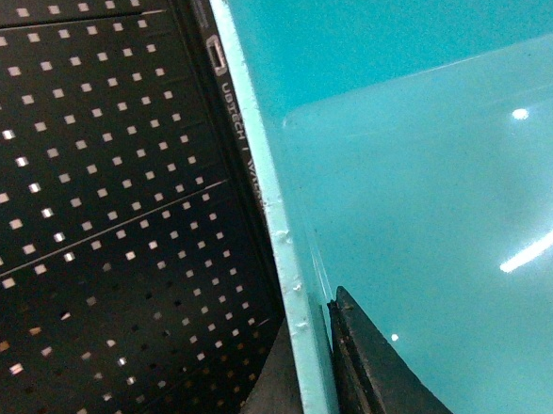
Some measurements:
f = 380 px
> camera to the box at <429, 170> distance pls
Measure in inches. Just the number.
6.9
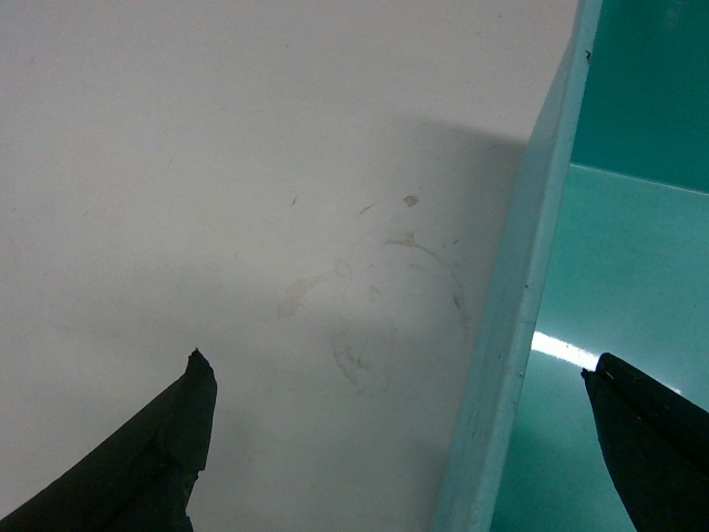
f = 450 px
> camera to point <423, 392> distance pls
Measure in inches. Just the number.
6.8
